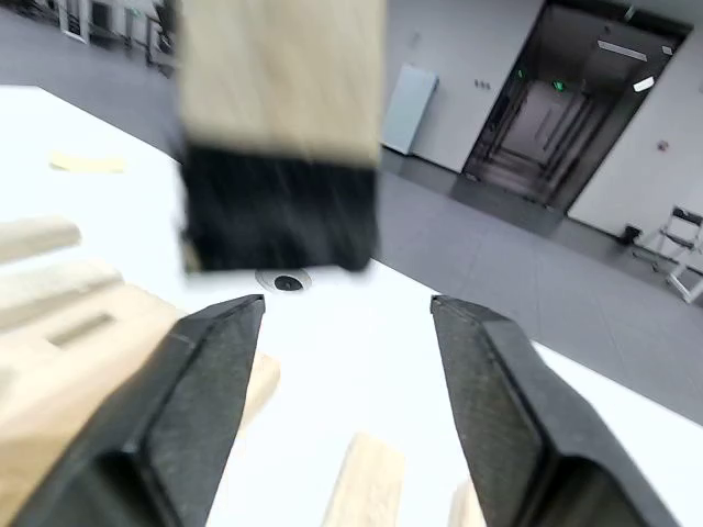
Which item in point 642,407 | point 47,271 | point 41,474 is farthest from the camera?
point 642,407

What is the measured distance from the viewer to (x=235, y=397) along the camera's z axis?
8.3 centimetres

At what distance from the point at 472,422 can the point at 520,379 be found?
0.019 metres

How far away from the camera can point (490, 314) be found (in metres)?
0.078

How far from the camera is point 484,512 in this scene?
0.228 ft

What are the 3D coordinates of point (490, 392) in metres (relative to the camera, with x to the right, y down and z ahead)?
(0.028, 0.022, 0.066)

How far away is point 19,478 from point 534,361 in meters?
0.201

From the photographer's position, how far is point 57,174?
0.396 metres

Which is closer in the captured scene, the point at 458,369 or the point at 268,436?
the point at 458,369

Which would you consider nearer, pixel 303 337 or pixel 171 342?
pixel 171 342

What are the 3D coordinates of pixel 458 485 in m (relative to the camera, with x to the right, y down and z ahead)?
(0.071, 0.133, 0.218)

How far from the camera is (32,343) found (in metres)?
0.200

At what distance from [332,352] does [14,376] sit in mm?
197

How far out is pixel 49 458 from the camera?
0.146 m

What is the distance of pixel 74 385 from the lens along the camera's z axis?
6.90 inches

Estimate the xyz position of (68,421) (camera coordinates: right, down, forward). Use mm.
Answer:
(-136, 67, 160)

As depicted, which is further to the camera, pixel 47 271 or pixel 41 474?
pixel 47 271

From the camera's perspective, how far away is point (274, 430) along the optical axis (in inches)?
8.38

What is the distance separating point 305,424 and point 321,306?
5.11 inches

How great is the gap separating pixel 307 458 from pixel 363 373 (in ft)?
0.285

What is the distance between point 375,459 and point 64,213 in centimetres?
37.8

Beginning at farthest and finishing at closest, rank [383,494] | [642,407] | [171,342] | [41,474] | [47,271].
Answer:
[642,407]
[47,271]
[383,494]
[41,474]
[171,342]

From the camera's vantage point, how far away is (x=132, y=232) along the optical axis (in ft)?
1.129
